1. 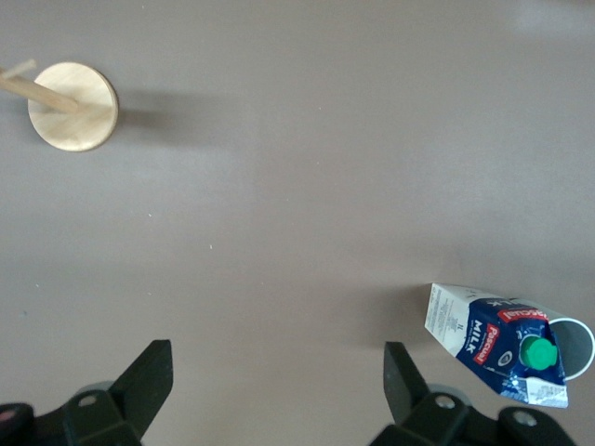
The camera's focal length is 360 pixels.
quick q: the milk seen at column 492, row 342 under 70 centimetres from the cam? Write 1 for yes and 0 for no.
1
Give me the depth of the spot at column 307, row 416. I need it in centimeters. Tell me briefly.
56.1 centimetres or so.
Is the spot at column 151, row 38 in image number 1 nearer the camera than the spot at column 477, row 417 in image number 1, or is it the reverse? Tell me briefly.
The spot at column 477, row 417 in image number 1, I think.
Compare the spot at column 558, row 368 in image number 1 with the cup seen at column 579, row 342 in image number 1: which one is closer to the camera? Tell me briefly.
The spot at column 558, row 368 in image number 1 is closer to the camera.
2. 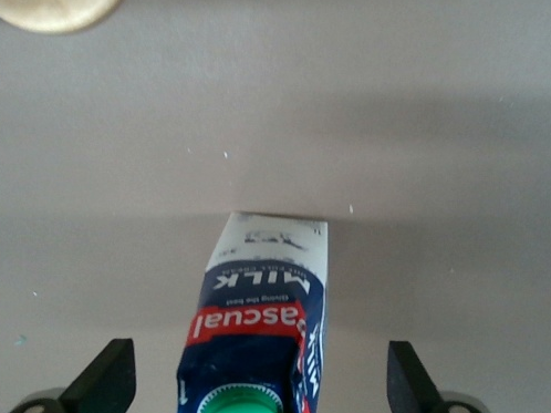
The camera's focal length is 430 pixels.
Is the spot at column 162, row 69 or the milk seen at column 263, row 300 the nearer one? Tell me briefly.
That's the milk seen at column 263, row 300.
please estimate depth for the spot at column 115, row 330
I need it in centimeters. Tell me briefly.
It's roughly 37.3 centimetres from the lens.
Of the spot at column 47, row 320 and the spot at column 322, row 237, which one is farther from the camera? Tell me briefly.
I'd go with the spot at column 47, row 320.
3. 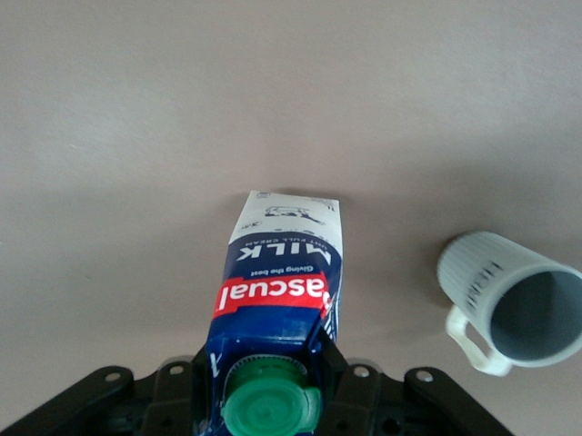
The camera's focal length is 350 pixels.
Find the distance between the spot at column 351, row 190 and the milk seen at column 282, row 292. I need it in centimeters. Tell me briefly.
About 20.1 centimetres, straight-line.
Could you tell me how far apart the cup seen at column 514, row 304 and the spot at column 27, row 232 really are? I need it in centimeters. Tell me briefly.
Best guess: 47.2 centimetres.
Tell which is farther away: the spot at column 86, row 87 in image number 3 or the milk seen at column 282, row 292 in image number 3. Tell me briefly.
Probably the spot at column 86, row 87 in image number 3.
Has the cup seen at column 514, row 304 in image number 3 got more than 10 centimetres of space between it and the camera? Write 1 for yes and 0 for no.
1
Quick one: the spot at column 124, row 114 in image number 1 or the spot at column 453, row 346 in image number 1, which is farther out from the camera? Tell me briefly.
My answer is the spot at column 124, row 114 in image number 1.
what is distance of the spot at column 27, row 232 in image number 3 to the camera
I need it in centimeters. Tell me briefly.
34.7 centimetres or so.
